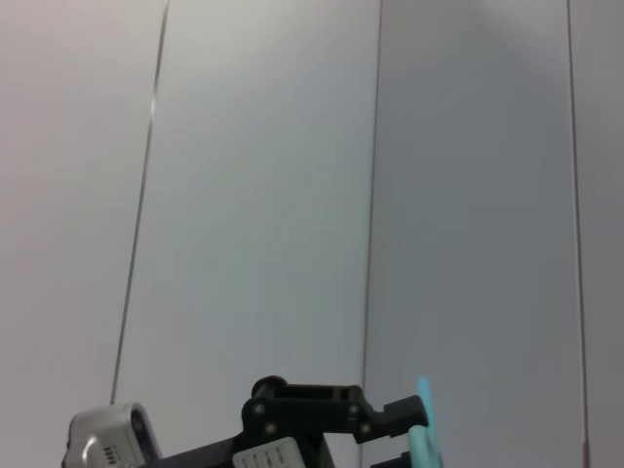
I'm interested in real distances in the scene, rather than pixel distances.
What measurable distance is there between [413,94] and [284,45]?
0.706 feet

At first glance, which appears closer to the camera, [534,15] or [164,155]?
[534,15]

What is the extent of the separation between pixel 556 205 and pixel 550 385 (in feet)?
0.60

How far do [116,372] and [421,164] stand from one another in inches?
19.49

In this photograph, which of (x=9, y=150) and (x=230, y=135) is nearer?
(x=9, y=150)

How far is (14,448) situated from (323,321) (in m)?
0.43

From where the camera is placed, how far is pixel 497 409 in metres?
0.64

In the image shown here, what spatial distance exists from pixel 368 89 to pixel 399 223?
258 millimetres

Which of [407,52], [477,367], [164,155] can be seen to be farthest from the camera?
[407,52]

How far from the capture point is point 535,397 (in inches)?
23.48

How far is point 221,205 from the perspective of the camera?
0.83 meters

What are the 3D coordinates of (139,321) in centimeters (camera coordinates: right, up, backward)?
(-22.6, -10.8, -75.2)

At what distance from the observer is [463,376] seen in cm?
69.8

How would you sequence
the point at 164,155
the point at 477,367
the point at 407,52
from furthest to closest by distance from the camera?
the point at 407,52 > the point at 164,155 > the point at 477,367

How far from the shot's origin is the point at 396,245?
87.7 centimetres

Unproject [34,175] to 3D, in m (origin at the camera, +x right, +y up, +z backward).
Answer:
(-0.340, 0.073, -0.715)

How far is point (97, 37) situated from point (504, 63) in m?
0.52

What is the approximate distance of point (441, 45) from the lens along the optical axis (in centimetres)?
85.0

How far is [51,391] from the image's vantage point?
69.0cm

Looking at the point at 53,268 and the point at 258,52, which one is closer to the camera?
the point at 53,268

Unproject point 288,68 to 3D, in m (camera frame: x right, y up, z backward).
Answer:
(-0.047, 0.260, -0.920)

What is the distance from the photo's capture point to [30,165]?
0.71 m

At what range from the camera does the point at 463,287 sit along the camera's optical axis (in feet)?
2.38
